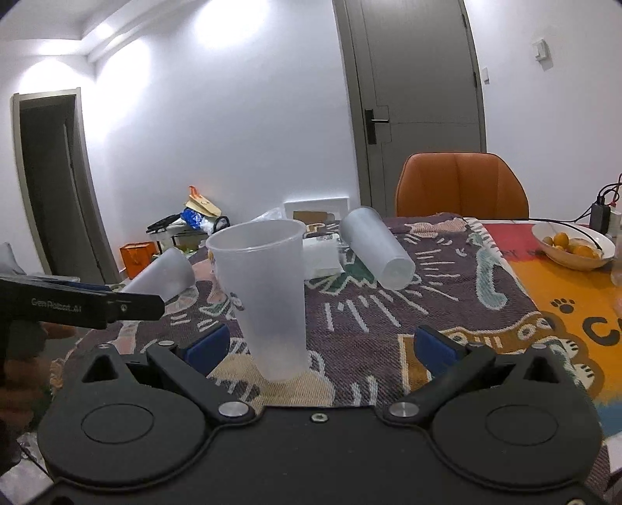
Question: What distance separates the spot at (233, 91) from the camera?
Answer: It's roughly 170.0 cm from the lens.

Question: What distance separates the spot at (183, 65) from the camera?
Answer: It's roughly 164.5 cm from the lens.

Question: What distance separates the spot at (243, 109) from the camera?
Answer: It's roughly 174.5 cm from the lens.

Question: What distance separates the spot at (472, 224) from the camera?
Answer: It's roughly 59.5 cm from the lens.

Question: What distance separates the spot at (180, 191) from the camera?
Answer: It's roughly 206.3 cm from the lens.

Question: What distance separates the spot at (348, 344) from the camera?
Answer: It's roughly 30.9 cm from the lens.

